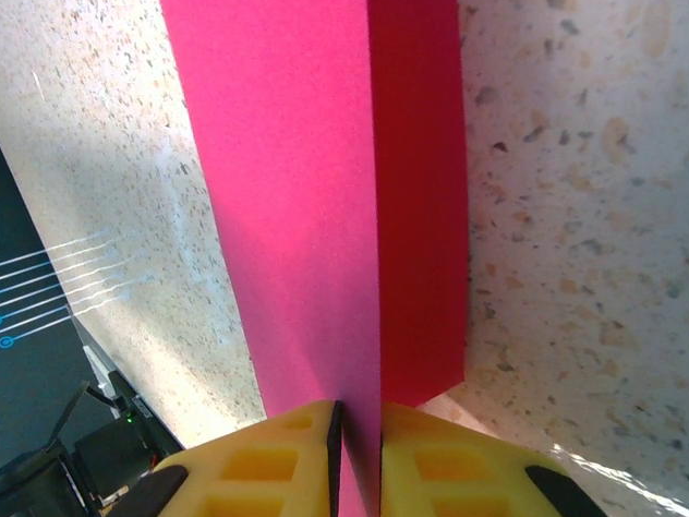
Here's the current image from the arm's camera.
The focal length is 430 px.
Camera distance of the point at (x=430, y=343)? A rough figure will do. Approximately 8 cm.
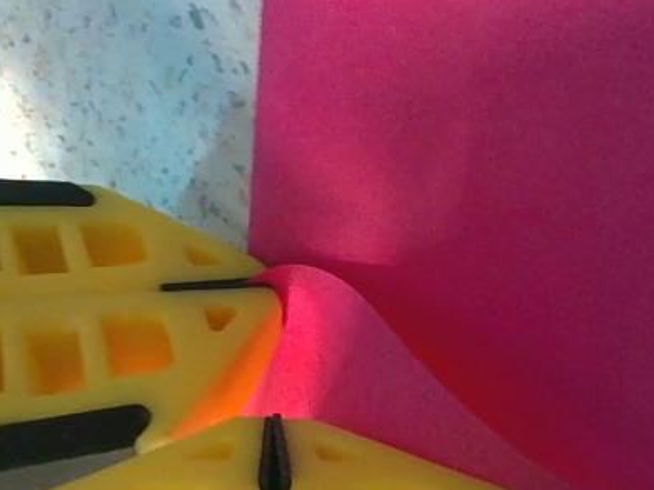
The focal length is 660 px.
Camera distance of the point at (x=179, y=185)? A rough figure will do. Approximately 13 cm.
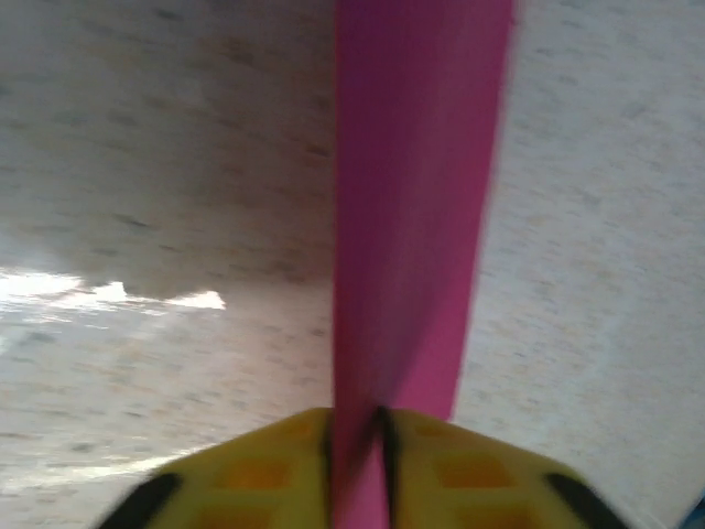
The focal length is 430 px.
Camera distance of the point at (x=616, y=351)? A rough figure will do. Approximately 22 cm.
